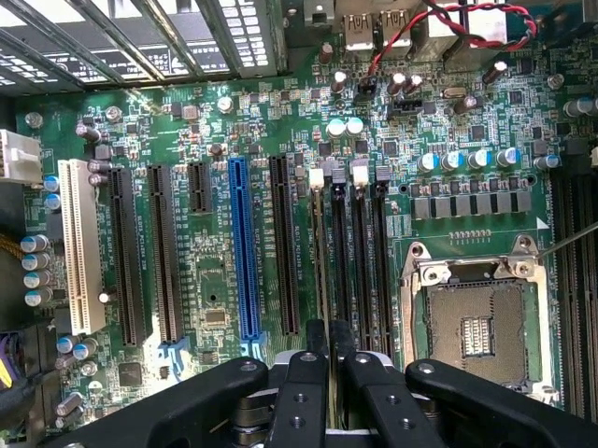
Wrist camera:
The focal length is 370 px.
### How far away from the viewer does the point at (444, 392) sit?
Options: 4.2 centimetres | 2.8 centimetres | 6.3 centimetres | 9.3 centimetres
9.3 centimetres

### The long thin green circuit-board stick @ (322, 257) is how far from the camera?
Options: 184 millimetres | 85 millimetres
184 millimetres

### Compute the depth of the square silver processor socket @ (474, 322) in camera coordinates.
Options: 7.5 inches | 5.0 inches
7.5 inches

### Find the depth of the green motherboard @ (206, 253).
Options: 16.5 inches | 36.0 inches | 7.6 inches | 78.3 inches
7.6 inches

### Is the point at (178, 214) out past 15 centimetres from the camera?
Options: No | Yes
Yes

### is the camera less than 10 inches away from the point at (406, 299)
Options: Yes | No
Yes

